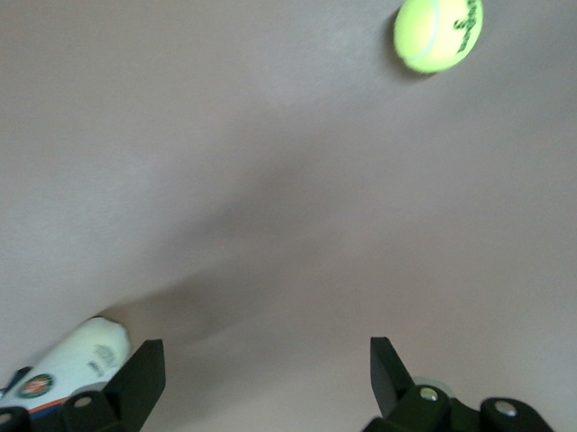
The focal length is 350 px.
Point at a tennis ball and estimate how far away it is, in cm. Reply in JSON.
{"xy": [437, 31], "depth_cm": 27.0}
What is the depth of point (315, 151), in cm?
36.3
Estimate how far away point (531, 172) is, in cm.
35.7
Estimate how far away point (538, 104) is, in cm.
33.6
